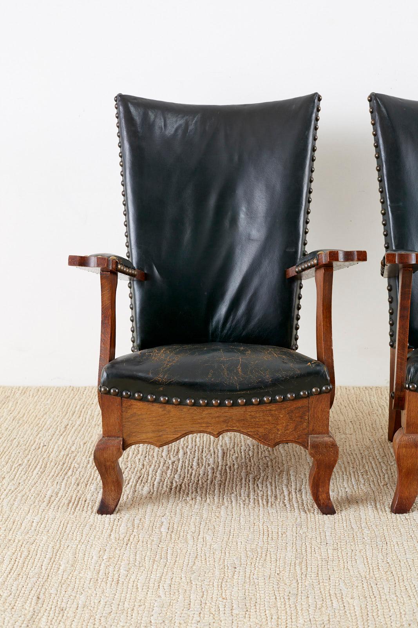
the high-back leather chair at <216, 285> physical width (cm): 79
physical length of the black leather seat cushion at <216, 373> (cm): 52
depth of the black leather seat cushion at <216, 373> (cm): 192
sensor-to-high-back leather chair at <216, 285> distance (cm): 232
